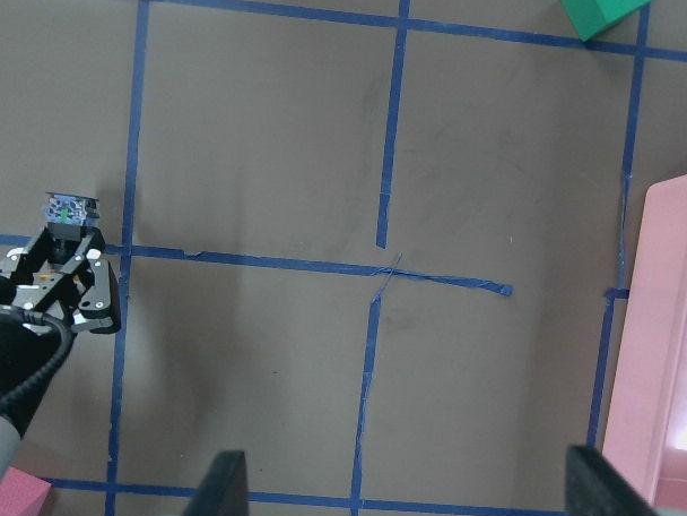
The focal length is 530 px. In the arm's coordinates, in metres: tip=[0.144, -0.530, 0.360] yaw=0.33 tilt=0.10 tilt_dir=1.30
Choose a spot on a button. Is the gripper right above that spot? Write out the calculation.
Button: pixel (70, 208)
Spot straight below the gripper: (358, 324)
Offset right in the picture ≈ -0.240 m
Offset up in the picture ≈ 0.112 m
Picture right, in the arm's axes = (cos(yaw), sin(yaw)) = (cos(0.33), sin(0.33)) = (0.946, 0.324)
Picture up, in the arm's axes = (-sin(yaw), cos(yaw)) = (-0.324, 0.946)
Move = offset right · picture right + offset up · picture up = -0.240 · (0.946, 0.324) + 0.112 · (-0.324, 0.946) = (-0.263, 0.028) m
New position = tip + move = (0.144, -0.530) + (-0.263, 0.028) = (-0.119, -0.502) m
Length of the move = √((-0.263)² + 0.028²) = 0.264 m
Lined up (within 0.02 m)? 0.264 ≥ 0.02, so no
